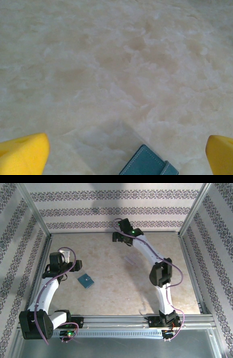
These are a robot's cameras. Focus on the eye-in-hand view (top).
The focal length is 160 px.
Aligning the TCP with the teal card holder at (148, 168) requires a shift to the right.
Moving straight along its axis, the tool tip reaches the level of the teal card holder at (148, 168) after 0.082 metres.
